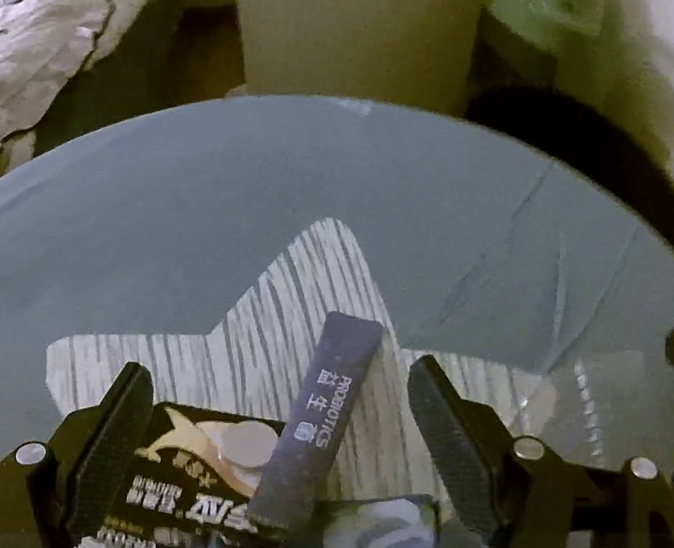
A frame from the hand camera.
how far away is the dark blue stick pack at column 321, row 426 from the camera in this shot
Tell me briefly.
Roughly 138 mm.

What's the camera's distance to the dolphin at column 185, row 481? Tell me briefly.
Estimated at 123 mm.

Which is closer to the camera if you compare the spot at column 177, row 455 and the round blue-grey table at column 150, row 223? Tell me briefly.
The nearer one is the spot at column 177, row 455.

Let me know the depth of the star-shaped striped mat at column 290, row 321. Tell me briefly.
178 mm, roughly.

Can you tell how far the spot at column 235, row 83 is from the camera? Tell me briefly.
Roughly 1201 mm.

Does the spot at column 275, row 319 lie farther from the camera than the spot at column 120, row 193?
no

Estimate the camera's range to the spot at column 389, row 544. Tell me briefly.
104 mm.

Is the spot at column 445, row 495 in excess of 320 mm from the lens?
no

